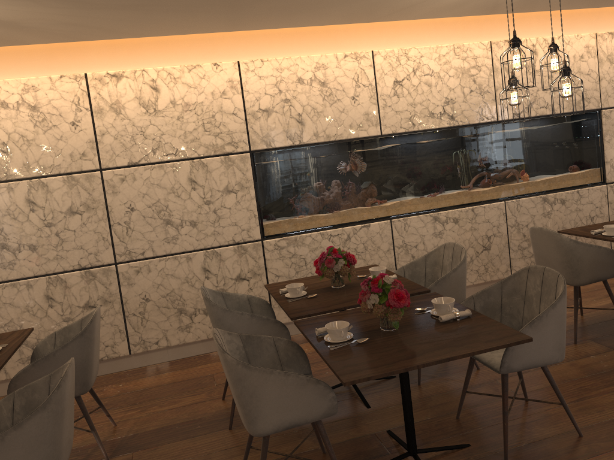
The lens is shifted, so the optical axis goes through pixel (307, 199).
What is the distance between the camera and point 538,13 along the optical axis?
17.5 feet

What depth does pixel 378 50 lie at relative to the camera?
4.90 meters

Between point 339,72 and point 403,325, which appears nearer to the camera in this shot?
point 403,325

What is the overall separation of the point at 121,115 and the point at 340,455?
121 inches

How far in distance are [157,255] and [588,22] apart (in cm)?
487

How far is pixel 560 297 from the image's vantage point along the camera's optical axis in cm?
271

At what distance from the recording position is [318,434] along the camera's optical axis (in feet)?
9.46

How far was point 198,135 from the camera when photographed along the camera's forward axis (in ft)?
14.9

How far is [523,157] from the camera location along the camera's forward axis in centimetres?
538

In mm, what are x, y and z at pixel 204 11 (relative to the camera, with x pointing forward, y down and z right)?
(3494, -1235, -673)

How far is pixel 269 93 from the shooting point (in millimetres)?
4669

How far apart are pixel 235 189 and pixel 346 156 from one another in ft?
3.51

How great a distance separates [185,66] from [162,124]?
534 mm

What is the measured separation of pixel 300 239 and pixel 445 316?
2.26m

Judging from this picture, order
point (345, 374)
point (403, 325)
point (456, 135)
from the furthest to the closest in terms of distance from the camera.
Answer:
point (456, 135) → point (403, 325) → point (345, 374)

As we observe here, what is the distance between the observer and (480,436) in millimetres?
2913

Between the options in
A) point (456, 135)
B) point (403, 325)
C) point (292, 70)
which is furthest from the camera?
point (456, 135)

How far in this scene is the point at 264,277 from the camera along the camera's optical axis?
4754 mm

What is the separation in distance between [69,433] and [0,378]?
241cm

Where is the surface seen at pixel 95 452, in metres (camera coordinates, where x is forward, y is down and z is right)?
(3.24, 1.55, -1.29)

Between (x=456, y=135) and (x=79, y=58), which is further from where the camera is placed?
(x=456, y=135)

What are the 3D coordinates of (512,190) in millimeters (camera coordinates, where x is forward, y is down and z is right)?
(5366, -90, 2076)

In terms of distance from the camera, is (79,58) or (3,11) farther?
(79,58)
